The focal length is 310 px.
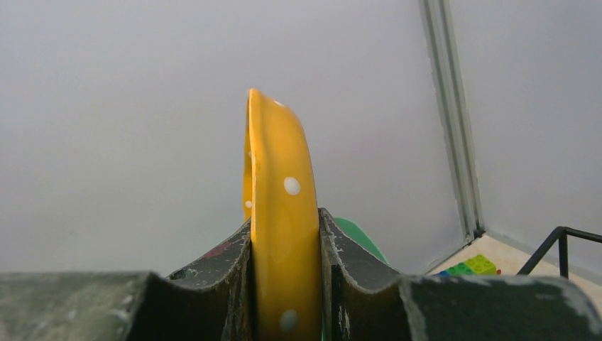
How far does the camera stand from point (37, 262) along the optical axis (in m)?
0.358

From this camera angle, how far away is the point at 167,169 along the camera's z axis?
1.276 ft

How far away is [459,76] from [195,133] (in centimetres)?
42.2

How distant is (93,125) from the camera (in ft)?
1.142

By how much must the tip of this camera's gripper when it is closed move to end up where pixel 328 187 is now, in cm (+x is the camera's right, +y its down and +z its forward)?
(4.6, 0.4, 33.4)

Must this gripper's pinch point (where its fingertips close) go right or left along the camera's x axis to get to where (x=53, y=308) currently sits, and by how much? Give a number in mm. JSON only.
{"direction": "left", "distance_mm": 21}

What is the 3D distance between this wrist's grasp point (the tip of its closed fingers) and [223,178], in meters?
0.288

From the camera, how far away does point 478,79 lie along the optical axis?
47.7 cm

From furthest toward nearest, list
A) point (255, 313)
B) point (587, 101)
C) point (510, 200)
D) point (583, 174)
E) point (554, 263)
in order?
point (510, 200)
point (554, 263)
point (583, 174)
point (587, 101)
point (255, 313)

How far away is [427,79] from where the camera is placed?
507 millimetres

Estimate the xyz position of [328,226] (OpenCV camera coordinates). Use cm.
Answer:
(1.0, 2.0, 11.6)

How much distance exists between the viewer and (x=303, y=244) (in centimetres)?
9.9

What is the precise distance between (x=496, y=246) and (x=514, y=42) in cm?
33.8

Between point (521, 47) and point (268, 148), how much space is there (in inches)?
17.78

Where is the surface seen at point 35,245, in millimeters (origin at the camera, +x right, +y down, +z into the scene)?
(-309, 85, 353)

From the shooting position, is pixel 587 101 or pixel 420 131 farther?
pixel 420 131

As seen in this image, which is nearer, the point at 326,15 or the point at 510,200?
the point at 326,15

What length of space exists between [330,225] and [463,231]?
0.600 meters

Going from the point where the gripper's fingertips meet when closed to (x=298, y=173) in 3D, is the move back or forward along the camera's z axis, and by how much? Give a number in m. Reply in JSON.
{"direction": "back", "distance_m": 0.042}

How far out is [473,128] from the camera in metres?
0.528

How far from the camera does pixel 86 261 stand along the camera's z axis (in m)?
0.377

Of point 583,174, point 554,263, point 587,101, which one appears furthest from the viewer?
point 554,263

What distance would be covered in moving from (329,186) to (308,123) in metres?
0.105

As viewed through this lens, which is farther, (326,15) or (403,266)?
(403,266)

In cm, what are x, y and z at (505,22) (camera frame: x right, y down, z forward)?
(27.2, -20.1, 40.5)

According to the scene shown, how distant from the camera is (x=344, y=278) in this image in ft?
0.222

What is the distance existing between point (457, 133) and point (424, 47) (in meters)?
0.158
